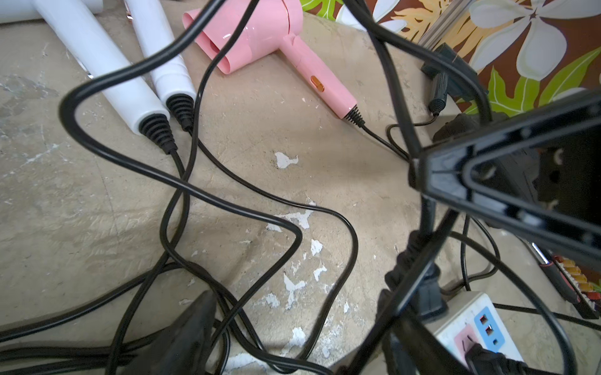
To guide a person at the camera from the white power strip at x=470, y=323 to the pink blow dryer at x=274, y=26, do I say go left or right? Left
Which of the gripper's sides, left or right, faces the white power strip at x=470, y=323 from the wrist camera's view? Right
